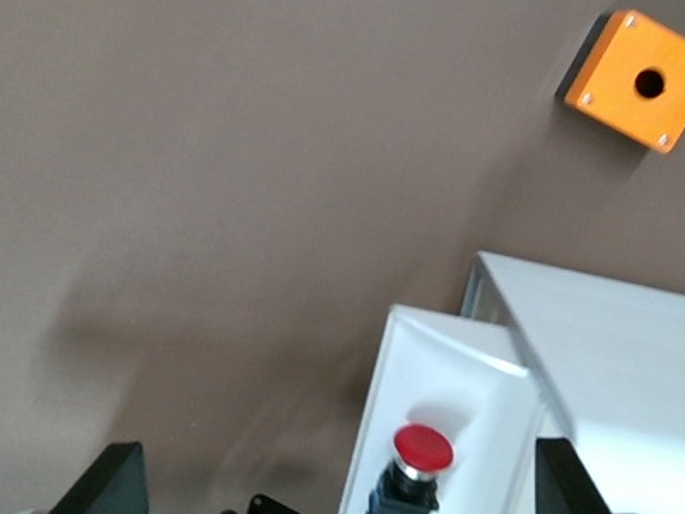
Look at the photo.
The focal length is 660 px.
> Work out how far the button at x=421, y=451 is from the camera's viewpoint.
Maybe 0.40 meters.
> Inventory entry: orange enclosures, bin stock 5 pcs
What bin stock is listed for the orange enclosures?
The listed bin stock is 5 pcs.
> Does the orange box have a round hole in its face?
Yes, there's a round dark hole in its face.
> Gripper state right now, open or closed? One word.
Open
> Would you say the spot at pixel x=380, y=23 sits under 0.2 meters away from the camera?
No.
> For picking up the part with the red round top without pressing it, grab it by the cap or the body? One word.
Body
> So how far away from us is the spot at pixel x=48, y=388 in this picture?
Close to 0.61 meters.
